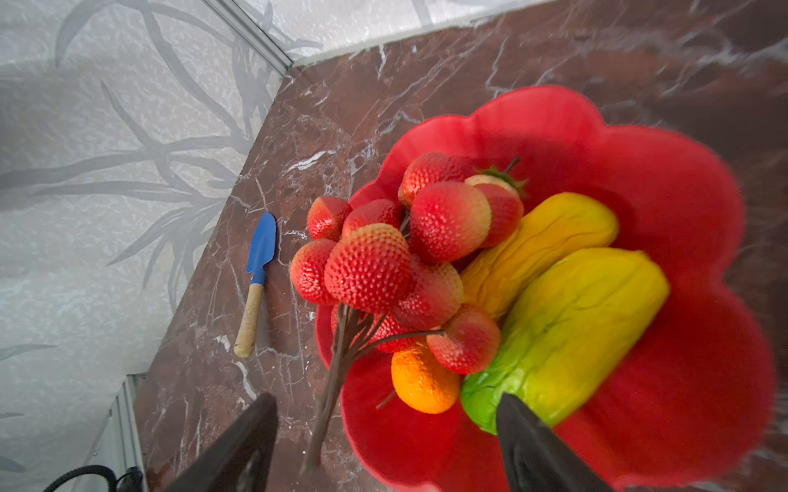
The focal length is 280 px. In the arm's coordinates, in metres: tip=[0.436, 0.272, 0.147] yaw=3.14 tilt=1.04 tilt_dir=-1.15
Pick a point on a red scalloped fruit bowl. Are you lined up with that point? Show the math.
Red scalloped fruit bowl: at (639, 170)
Where the gripper would land if lowered straight down: (473, 397)
Error right in the picture ≈ 0.107 m
Error up in the picture ≈ 0.103 m
Picture right, in the arm's axes = (cos(yaw), sin(yaw)) = (cos(3.14), sin(3.14)) = (-1.000, 0.002)
Picture up, in the arm's axes = (-sin(yaw), cos(yaw)) = (-0.002, -1.000)
Move = error right · picture right + error up · picture up = 0.107 · (-1.000, 0.002) + 0.103 · (-0.002, -1.000) = (-0.107, -0.103) m
Goal = tip + move = (0.436, 0.272) + (-0.107, -0.103) = (0.329, 0.169) m
Length of the move = √((-0.107)² + (-0.103)²) = 0.149 m
Lined up (within 0.02 m)? 0.149 ≥ 0.02, so no
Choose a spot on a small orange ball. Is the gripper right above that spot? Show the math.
Small orange ball: at (422, 383)
Where the gripper would land if lowered straight down: (473, 397)
Error right in the picture ≈ -0.027 m
Error up in the picture ≈ 0.007 m
Picture right, in the arm's axes = (cos(yaw), sin(yaw)) = (cos(3.14), sin(3.14)) = (-1.000, 0.002)
Picture up, in the arm's axes = (-sin(yaw), cos(yaw)) = (-0.002, -1.000)
Move = error right · picture right + error up · picture up = -0.027 · (-1.000, 0.002) + 0.007 · (-0.002, -1.000) = (0.027, -0.007) m
Goal = tip + move = (0.436, 0.272) + (0.027, -0.007) = (0.463, 0.265) m
Length of the move = √(0.027² + (-0.007)²) = 0.028 m
Lined up (within 0.02 m)? 0.028 ≥ 0.02, so no
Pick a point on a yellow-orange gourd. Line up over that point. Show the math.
Yellow-orange gourd: at (542, 243)
Where the gripper would land if lowered straight down: (473, 397)
Error right in the picture ≈ 0.055 m
Error up in the picture ≈ 0.077 m
Picture right, in the arm's axes = (cos(yaw), sin(yaw)) = (cos(3.14), sin(3.14)) = (-1.000, 0.002)
Picture up, in the arm's axes = (-sin(yaw), cos(yaw)) = (-0.002, -1.000)
Move = error right · picture right + error up · picture up = 0.055 · (-1.000, 0.002) + 0.077 · (-0.002, -1.000) = (-0.055, -0.077) m
Goal = tip + move = (0.436, 0.272) + (-0.055, -0.077) = (0.381, 0.195) m
Length of the move = √((-0.055)² + (-0.077)²) = 0.095 m
Lined up already (within 0.02 m)? 0.095 ≥ 0.02, so no
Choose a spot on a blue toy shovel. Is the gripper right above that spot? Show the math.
Blue toy shovel: at (259, 251)
Where the gripper would land if lowered straight down: (473, 397)
Error right in the picture ≈ -0.307 m
Error up in the picture ≈ 0.180 m
Picture right, in the arm's axes = (cos(yaw), sin(yaw)) = (cos(3.14), sin(3.14)) = (-1.000, 0.002)
Picture up, in the arm's axes = (-sin(yaw), cos(yaw)) = (-0.002, -1.000)
Move = error right · picture right + error up · picture up = -0.307 · (-1.000, 0.002) + 0.180 · (-0.002, -1.000) = (0.307, -0.181) m
Goal = tip + move = (0.436, 0.272) + (0.307, -0.181) = (0.743, 0.091) m
Length of the move = √(0.307² + (-0.181)²) = 0.356 m
Lined up (within 0.02 m)? 0.356 ≥ 0.02, so no
